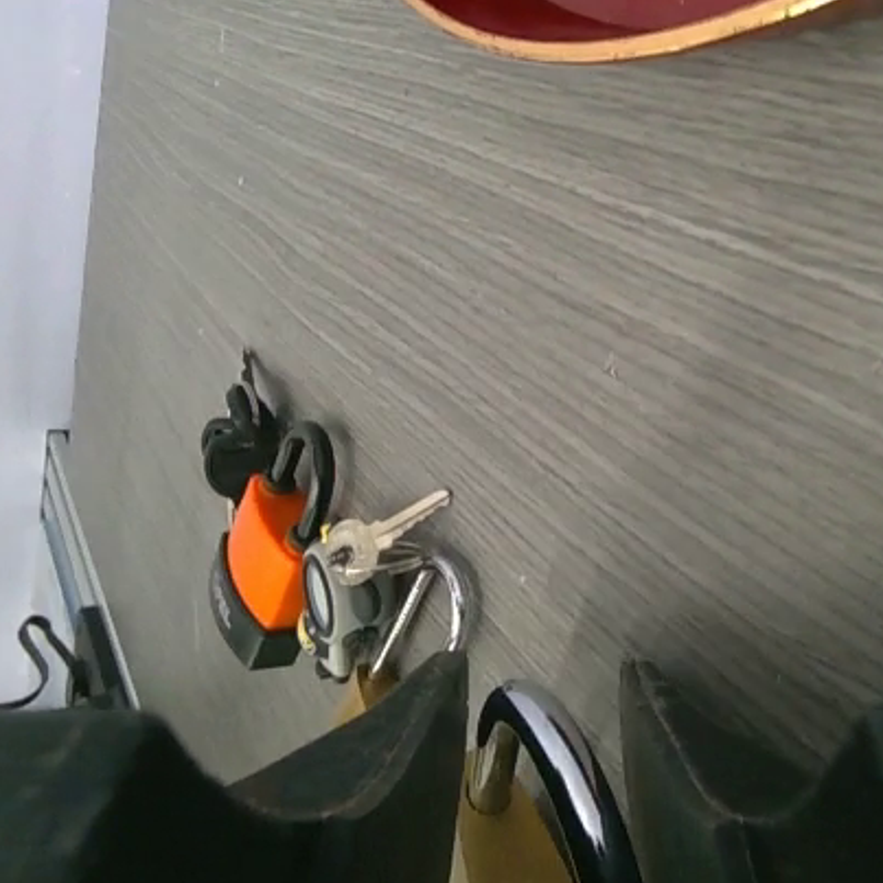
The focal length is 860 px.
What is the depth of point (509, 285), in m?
0.177
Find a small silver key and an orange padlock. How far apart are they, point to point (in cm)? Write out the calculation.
Small silver key: at (353, 546), depth ≈ 21.3 cm
Orange padlock: at (257, 570), depth ≈ 25.6 cm
Offset across the image ≈ 4.2 cm
Depth offset = 25.6 - 21.3 = 4.3 cm
Straight-line distance = √(offset across the image² + depth offset²) = √(4.2² + 4.3²) = 6.0 cm
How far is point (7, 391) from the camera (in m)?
0.542
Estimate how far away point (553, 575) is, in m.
0.178
